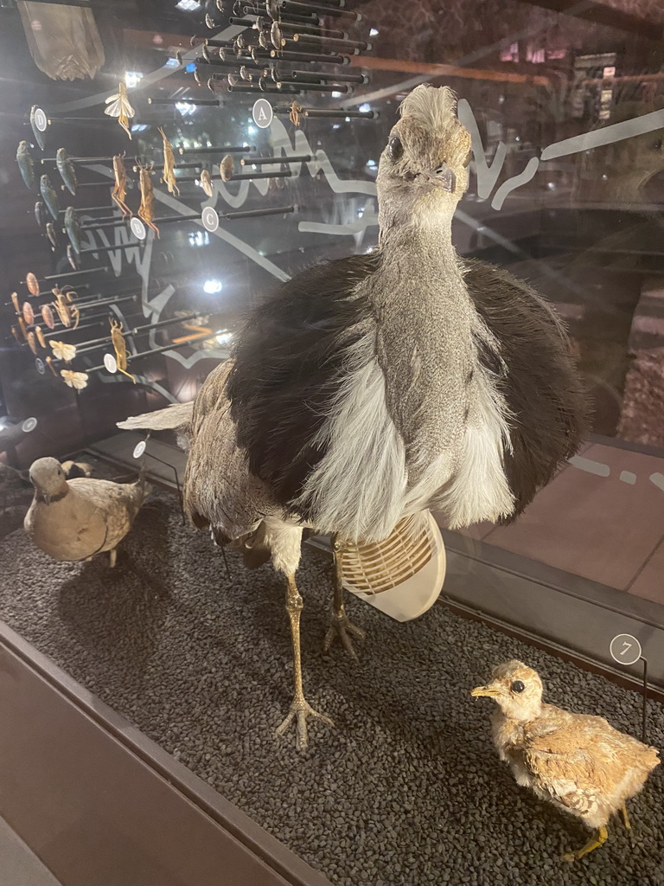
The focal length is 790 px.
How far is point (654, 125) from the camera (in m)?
0.778
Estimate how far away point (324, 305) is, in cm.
74.3
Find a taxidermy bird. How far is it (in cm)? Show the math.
Location: (385, 382)
Opposite edges: (284, 728), (469, 139)
Span in the image = √((469 - 284)² + (728 - 139)²) = 617 px
Actual span ≈ 58.0 cm
Depth = focal length × actual span / span in the image = 790 × 58.0 / 617 = 74.3 cm
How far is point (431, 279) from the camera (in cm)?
71.1
